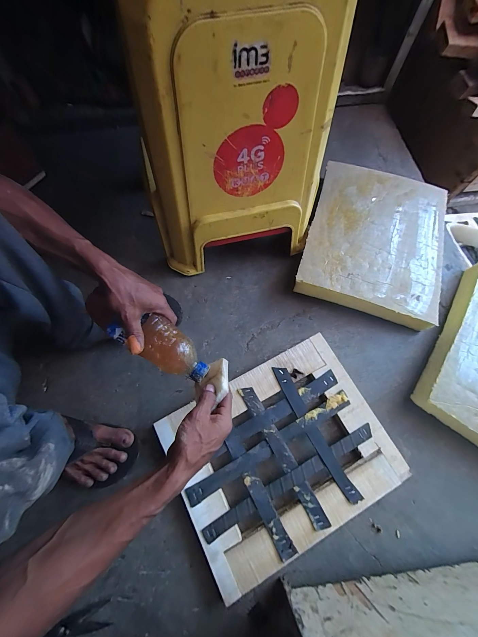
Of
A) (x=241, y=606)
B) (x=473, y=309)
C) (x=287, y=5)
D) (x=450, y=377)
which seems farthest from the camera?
(x=473, y=309)

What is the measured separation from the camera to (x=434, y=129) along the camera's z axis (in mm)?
747

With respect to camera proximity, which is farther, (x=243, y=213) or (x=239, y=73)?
(x=243, y=213)

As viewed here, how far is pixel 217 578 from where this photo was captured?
42.1cm

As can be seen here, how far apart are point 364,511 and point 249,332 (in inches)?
15.95

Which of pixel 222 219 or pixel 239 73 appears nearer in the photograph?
pixel 239 73

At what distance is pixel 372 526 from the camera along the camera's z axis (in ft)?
1.536

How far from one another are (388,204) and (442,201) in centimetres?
14.5

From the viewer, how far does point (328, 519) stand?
452 mm

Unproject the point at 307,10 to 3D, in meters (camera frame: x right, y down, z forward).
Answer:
(0.073, -0.330, 0.274)

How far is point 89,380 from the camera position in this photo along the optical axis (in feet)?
1.790

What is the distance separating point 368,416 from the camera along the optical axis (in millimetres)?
510

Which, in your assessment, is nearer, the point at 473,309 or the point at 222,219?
the point at 222,219

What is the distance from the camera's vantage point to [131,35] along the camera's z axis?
273 mm

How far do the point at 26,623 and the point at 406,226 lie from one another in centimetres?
87.2

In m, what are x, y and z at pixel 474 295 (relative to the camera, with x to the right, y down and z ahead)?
(0.513, -0.049, 0.558)

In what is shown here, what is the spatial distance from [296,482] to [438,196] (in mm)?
753

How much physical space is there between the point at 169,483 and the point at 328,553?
0.360 m

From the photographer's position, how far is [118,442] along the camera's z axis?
0.485 m

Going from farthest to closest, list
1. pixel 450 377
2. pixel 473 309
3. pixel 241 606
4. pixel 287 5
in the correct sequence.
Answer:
pixel 473 309
pixel 450 377
pixel 241 606
pixel 287 5

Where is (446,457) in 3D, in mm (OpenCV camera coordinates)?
(411, 275, 508)

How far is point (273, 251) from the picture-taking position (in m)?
0.654

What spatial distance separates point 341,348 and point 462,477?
0.325m
